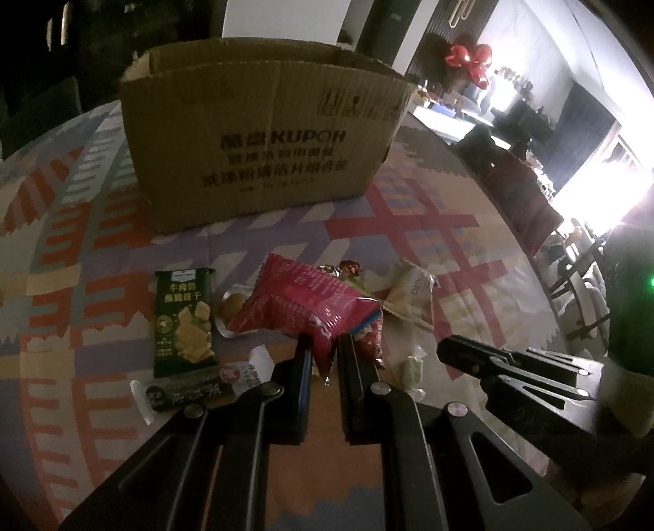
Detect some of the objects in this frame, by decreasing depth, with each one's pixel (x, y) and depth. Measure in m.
1. chair: [477, 149], 0.534 m
2. chair: [511, 182], 0.460 m
3. beige snack packet: [409, 299], 0.208 m
4. red candy wrapper: [368, 340], 0.183 m
5. round brown packaged snack: [232, 304], 0.177 m
6. green cracker packet: [182, 312], 0.165 m
7. cardboard box: [218, 129], 0.137 m
8. red candy wrapper: [290, 297], 0.111 m

